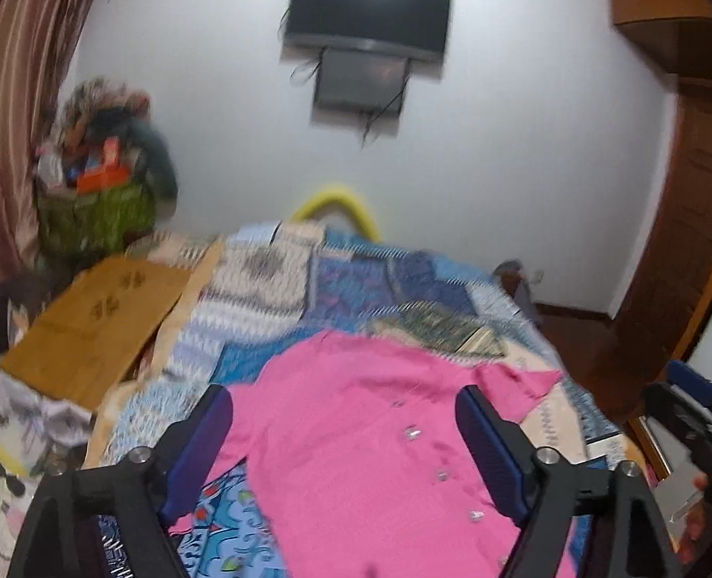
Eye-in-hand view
The estimated depth of the pink short-sleeved shirt at pixel (385, 469) from the camera is 276 millimetres.
From the lens, the spot at pixel (295, 268) is about 744 millimetres away.
Measured point to point, the spot at pixel (246, 37) and the spot at pixel (142, 356) are 1482 millimetres apart.
The range from the camera to the spot at pixel (108, 211) is 1076 millimetres.
From the pink short-sleeved shirt at pixel (385, 469) to the spot at pixel (394, 51) it is 1512 millimetres.
Seen from the camera, the spot at pixel (440, 243) lies further off than the spot at pixel (142, 356) by about 1170 millimetres.
The spot at pixel (394, 51) lies at roughly 1140 millimetres from the camera.
